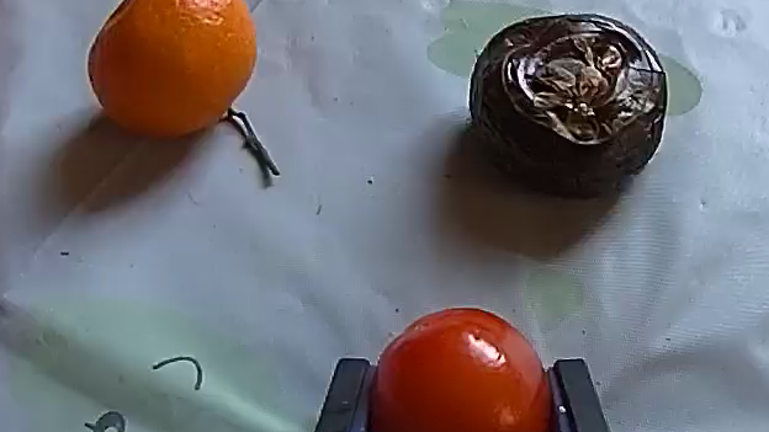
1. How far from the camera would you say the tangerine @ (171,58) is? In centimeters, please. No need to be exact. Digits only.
15
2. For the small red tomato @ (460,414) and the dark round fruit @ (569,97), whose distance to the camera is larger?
dark round fruit
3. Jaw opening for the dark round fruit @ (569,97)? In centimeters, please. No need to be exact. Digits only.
4
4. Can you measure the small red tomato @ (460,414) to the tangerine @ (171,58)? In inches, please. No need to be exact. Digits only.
4
